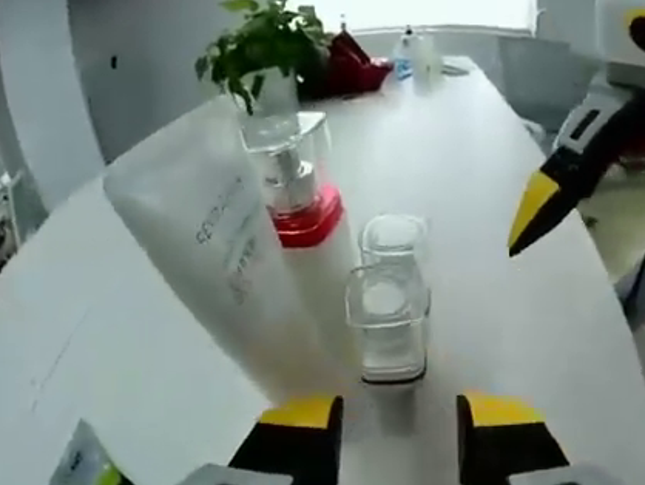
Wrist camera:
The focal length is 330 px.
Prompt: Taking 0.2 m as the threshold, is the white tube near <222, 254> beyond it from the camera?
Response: no

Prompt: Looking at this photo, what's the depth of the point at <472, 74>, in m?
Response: about 0.975 m

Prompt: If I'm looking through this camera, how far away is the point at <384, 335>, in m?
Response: about 0.109 m

